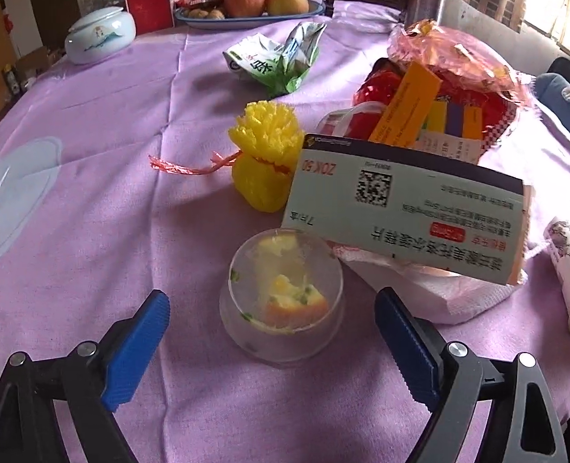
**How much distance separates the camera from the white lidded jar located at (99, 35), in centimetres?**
29 centimetres

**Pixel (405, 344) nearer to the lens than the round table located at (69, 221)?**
yes

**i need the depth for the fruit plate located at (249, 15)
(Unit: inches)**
16 inches

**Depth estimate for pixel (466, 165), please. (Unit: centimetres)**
9 centimetres

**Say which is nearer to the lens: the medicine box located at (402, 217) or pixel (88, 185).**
the medicine box located at (402, 217)

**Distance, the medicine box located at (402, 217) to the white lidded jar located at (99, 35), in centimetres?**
51 centimetres

